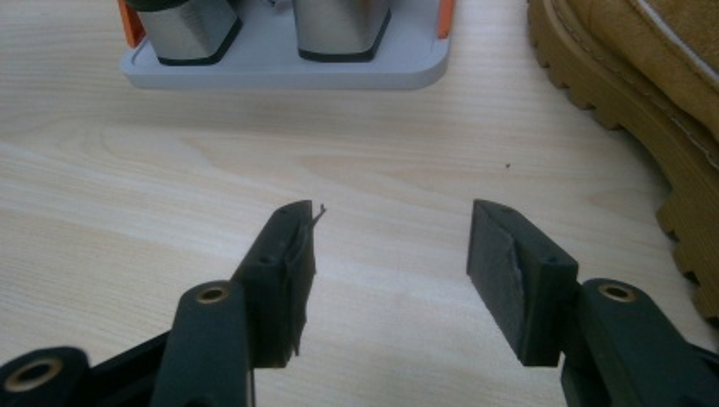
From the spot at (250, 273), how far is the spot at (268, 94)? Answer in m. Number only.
0.195

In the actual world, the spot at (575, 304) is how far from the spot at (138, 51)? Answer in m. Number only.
0.322

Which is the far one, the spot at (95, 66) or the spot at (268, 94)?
spot at (95, 66)

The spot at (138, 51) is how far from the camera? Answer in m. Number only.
0.276

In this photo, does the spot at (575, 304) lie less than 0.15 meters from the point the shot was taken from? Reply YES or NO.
YES.

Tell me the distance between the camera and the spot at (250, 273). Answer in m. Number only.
0.069

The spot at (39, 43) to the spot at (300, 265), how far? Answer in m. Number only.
0.411

